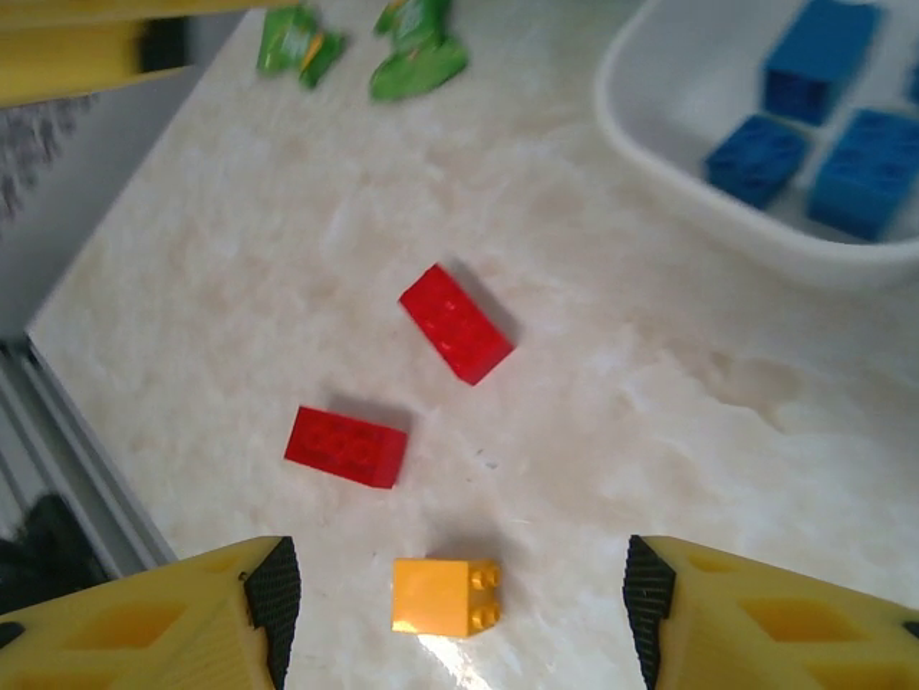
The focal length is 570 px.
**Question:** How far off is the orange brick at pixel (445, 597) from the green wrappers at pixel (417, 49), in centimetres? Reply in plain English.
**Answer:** The vector from the green wrappers at pixel (417, 49) to the orange brick at pixel (445, 597) has a length of 33.8 centimetres.

